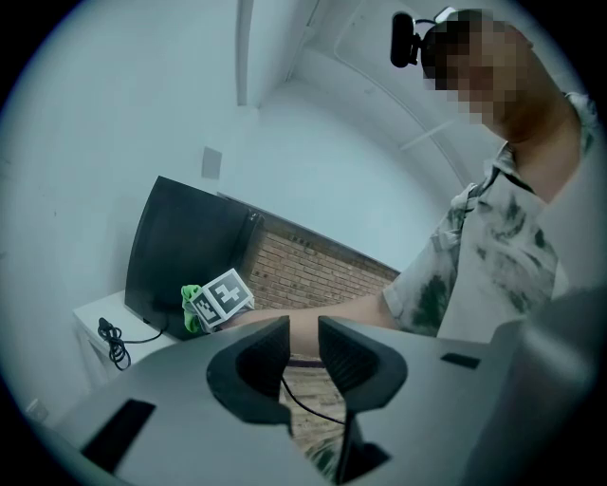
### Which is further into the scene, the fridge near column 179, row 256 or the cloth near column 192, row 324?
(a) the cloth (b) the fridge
(b)

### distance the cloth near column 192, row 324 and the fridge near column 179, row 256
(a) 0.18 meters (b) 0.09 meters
(a)

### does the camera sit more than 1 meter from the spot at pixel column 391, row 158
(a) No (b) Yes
(b)

